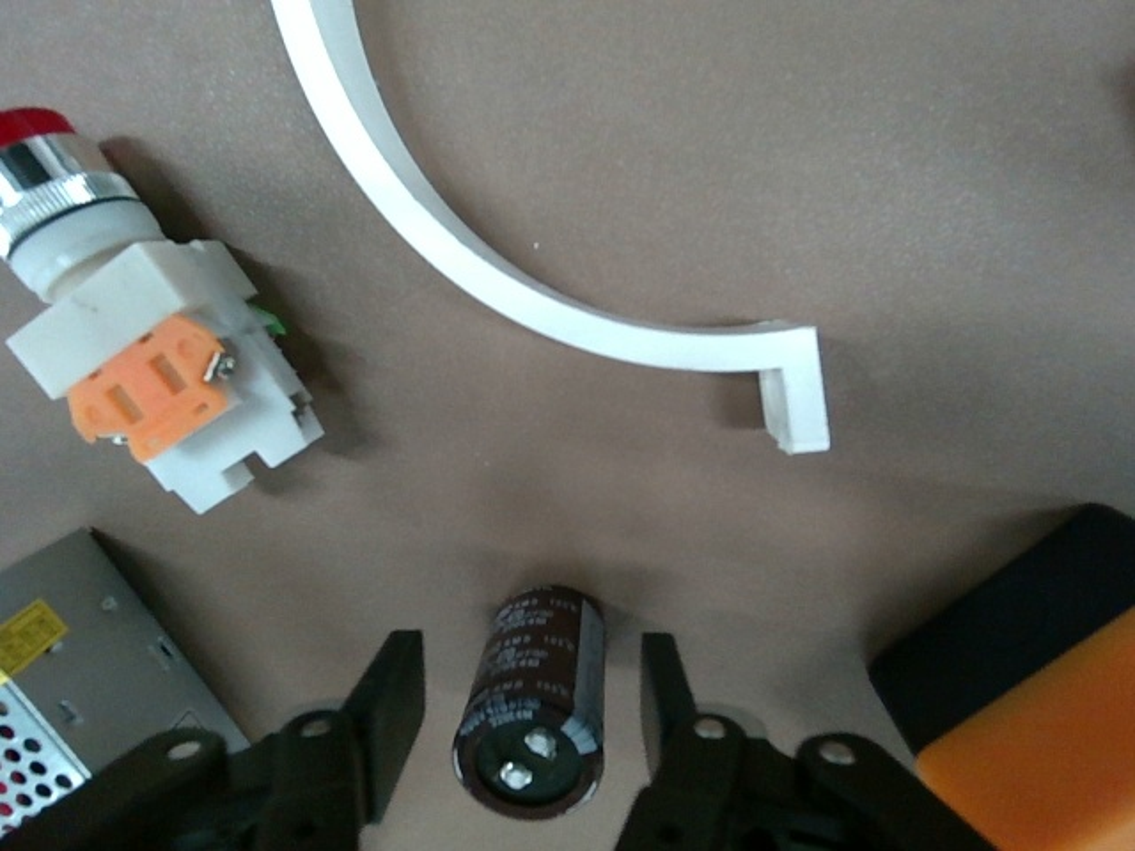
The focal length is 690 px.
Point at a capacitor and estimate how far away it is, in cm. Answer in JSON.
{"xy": [532, 695], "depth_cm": 13.3}
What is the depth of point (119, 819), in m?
0.09
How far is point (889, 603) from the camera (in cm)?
16.9
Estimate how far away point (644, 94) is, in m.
0.14
